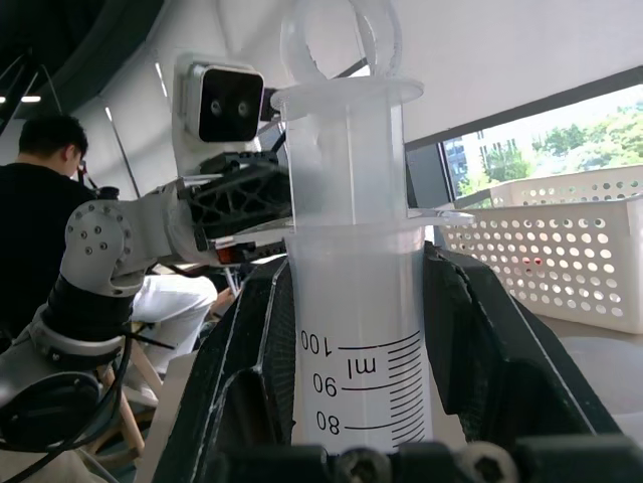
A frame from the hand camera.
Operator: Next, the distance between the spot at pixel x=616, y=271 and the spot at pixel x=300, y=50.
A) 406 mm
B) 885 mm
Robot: A)
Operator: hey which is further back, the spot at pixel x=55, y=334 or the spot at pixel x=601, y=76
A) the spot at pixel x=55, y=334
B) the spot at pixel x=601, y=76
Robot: B)
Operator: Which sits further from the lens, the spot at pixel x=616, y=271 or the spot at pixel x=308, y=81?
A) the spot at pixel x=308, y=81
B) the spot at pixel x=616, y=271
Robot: B)
